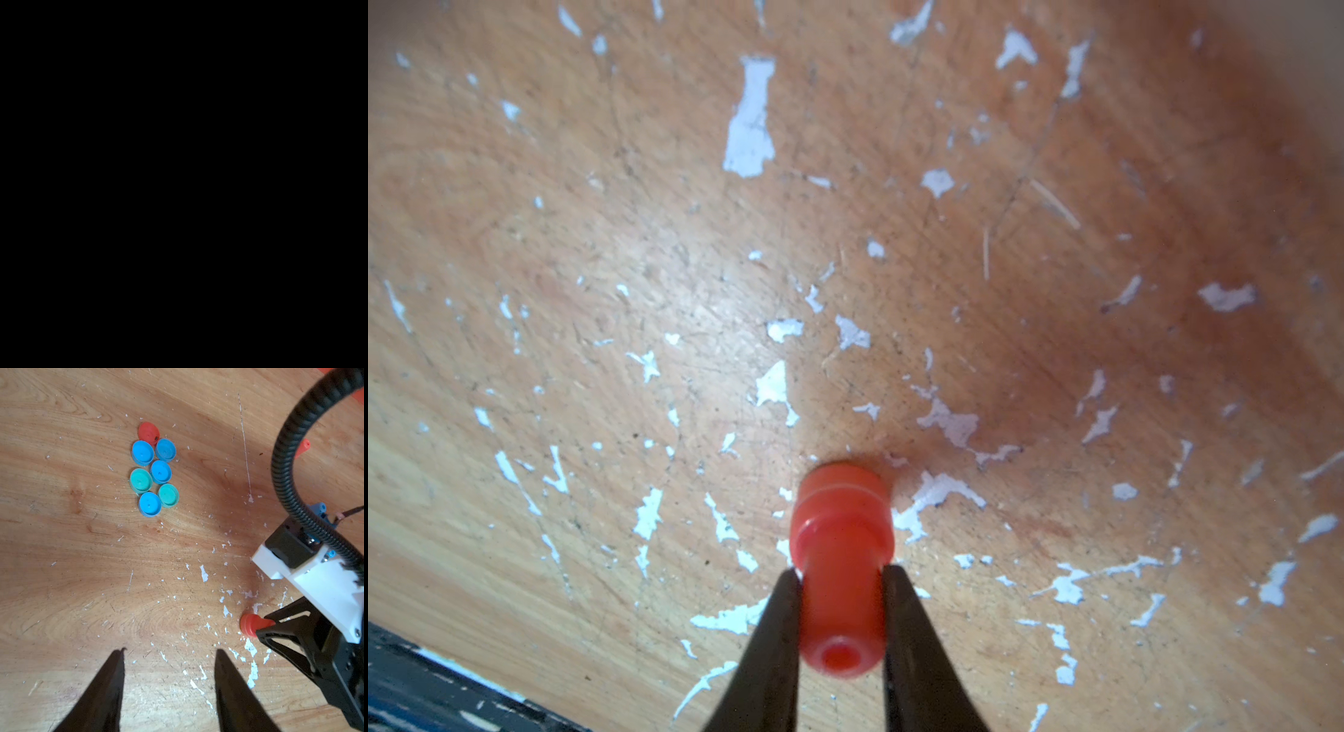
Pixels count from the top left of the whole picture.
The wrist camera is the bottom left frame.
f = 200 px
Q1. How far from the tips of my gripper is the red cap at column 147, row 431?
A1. 24.1 centimetres

